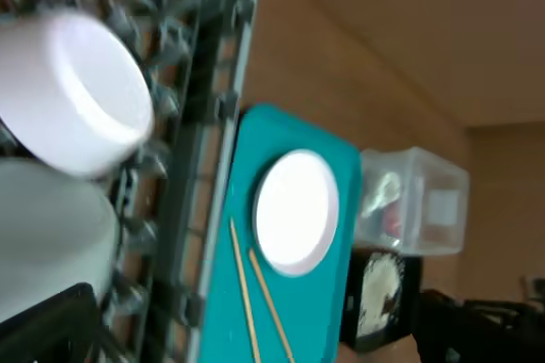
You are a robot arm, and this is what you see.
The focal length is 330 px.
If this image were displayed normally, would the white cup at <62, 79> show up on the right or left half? Left
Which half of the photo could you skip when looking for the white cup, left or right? Right
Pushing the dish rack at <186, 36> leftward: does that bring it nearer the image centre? No
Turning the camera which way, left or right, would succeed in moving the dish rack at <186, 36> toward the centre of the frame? Left
